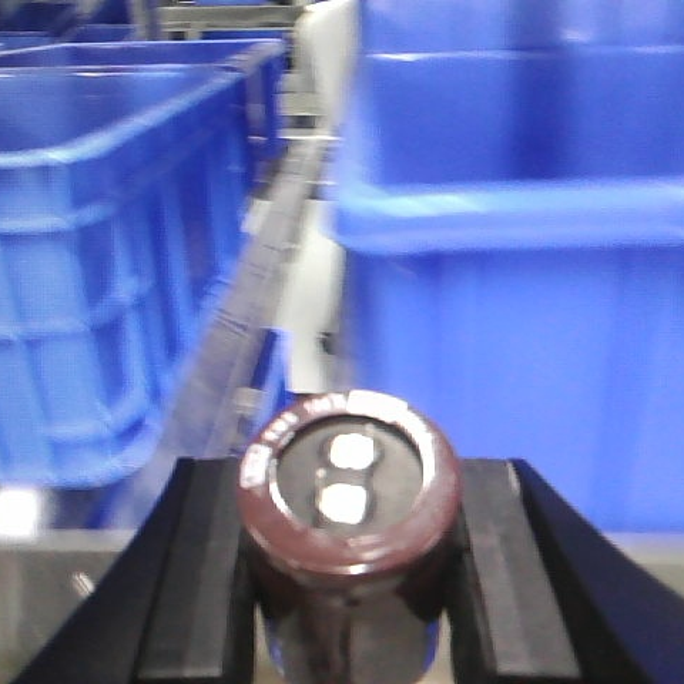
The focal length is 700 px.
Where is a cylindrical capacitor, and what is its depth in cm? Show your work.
Position in the image: (348, 495)
Opposite edges: (250, 537), (449, 537)
Size in the image = 449 - 250 = 199 px
Real size ≈ 2.4 cm
Depth = focal length × real size / size in the image = 700 × 2.4 / 199 = 8.4 cm
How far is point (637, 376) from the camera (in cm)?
26.9
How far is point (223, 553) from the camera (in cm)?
8.7
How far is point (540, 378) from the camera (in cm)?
27.2
